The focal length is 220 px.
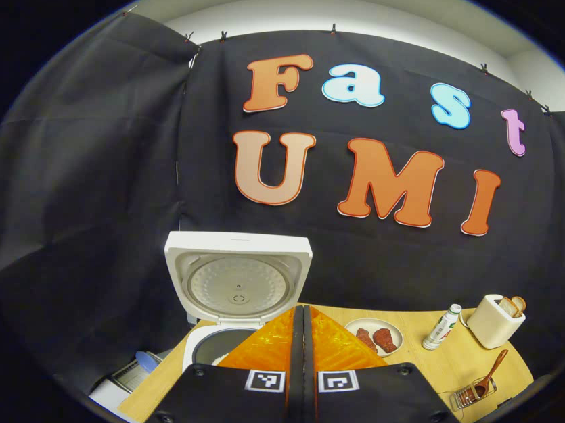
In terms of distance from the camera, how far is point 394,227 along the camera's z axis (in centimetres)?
70.9

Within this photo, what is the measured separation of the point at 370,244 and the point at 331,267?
0.185 metres

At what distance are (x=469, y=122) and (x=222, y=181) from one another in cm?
108.6

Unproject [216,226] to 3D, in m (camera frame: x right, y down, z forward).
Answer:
(-0.307, 0.074, 0.965)

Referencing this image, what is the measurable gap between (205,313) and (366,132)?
78.3cm

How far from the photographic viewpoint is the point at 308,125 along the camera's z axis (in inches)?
28.77

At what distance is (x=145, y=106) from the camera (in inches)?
24.28

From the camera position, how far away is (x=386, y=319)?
0.633 m

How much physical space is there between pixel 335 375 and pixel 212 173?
0.939 meters

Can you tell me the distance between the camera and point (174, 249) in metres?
0.293

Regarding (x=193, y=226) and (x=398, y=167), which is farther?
(x=193, y=226)

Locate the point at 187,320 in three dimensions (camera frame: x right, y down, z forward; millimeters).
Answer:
(-565, 697, 1008)

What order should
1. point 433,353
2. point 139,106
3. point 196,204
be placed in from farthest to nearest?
point 196,204 → point 139,106 → point 433,353

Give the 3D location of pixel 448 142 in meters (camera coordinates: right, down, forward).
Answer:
(0.608, -0.308, 0.594)

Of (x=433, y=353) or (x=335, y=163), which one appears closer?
(x=433, y=353)

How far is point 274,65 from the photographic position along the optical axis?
71.6 cm

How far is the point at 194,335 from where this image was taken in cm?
35.9

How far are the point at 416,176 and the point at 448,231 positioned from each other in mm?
279

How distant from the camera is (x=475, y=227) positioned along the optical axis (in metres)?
0.605

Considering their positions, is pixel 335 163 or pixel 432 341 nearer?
pixel 432 341

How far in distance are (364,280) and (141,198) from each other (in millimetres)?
946

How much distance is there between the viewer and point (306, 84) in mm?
705

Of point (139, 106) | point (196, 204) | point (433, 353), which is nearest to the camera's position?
point (433, 353)
